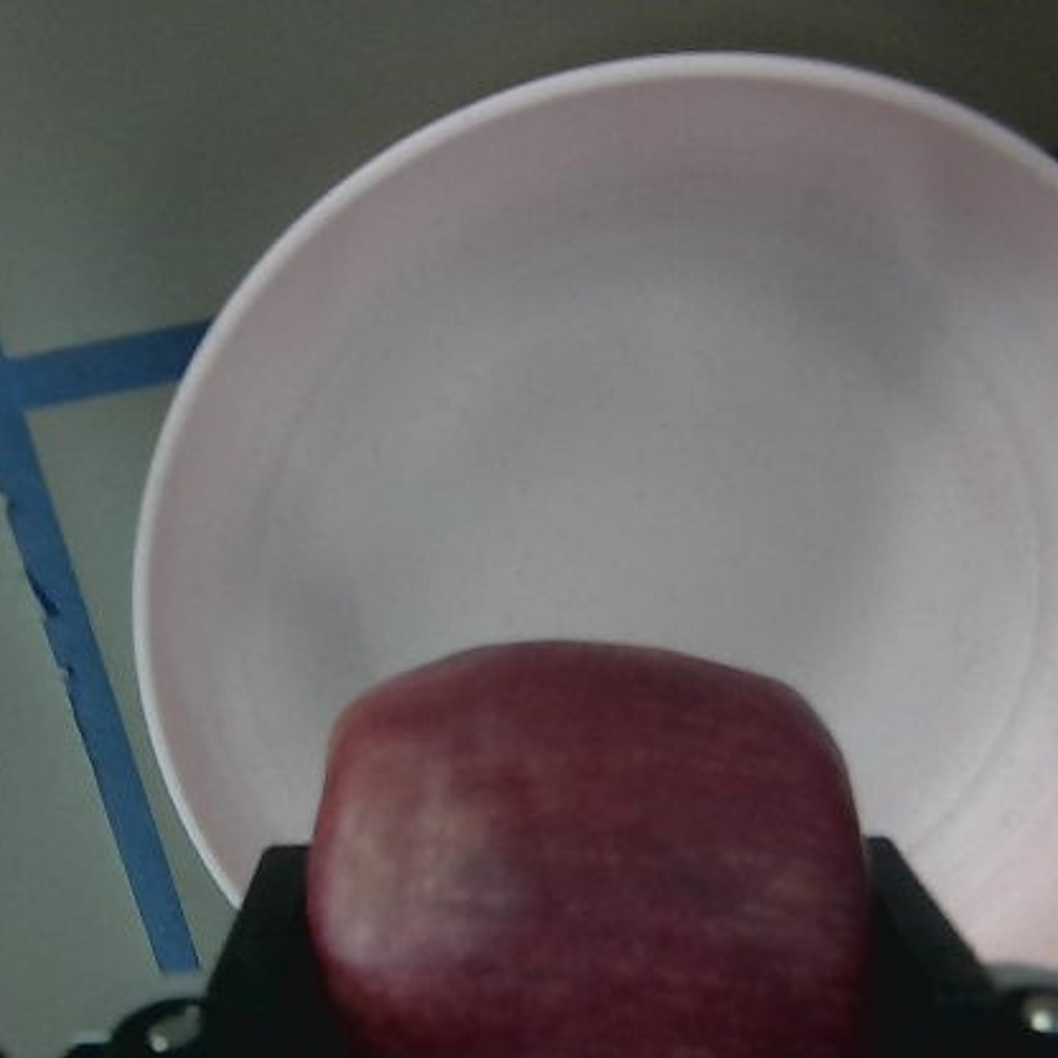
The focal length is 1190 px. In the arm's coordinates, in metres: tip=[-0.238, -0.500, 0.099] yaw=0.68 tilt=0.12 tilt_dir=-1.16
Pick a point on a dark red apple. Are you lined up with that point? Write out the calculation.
Dark red apple: at (586, 876)
Going straight down, the gripper lands at: (576, 894)
Offset right in the image ≈ 0.000 m
Offset up in the image ≈ 0.023 m
Image right, in the arm's axes = (cos(yaw), sin(yaw)) = (cos(0.68), sin(0.68)) = (0.778, 0.629)
Image up, in the arm's axes = (-sin(yaw), cos(yaw)) = (-0.629, 0.778)
Move = offset right * image right + offset up * image up = 0.000 * (0.778, 0.629) + 0.023 * (-0.629, 0.778) = (-0.014, 0.018) m
Goal = tip + move = (-0.238, -0.500) + (-0.014, 0.018) = (-0.252, -0.482) m
Distance to move = sqrt((-0.014)^2 + 0.018^2) = 0.023 m
Lined up (within 0.02 m)? 0.023 >= 0.02, so no
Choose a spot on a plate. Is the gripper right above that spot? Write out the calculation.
Plate: at (751, 362)
Going straight down, the gripper lands at: (576, 894)
Offset right in the image ≈ 0.033 m
Offset up in the image ≈ 0.060 m
Image right, in the arm's axes = (cos(yaw), sin(yaw)) = (cos(0.68), sin(0.68)) = (0.778, 0.629)
Image up, in the arm's axes = (-sin(yaw), cos(yaw)) = (-0.629, 0.778)
Move = offset right * image right + offset up * image up = 0.033 * (0.778, 0.629) + 0.060 * (-0.629, 0.778) = (-0.012, 0.067) m
Goal = tip + move = (-0.238, -0.500) + (-0.012, 0.067) = (-0.250, -0.433) m
Distance to move = sqrt((-0.012)^2 + 0.067^2) = 0.068 m
Lined up (within 0.02 m)? 0.068 >= 0.02, so no
